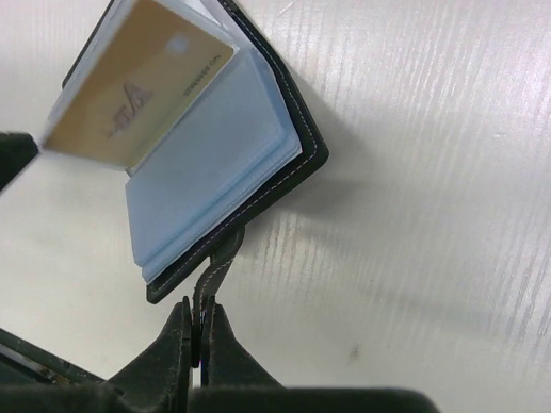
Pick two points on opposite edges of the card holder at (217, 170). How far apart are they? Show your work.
Actual size ≈ 9.6 cm
Edges: (127, 199), (285, 67)
Size in the image = sqrt((285 - 127)^2 + (199 - 67)^2) = 206 px
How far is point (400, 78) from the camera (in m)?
0.164
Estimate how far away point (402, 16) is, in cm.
15.9
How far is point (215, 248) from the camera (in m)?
0.170
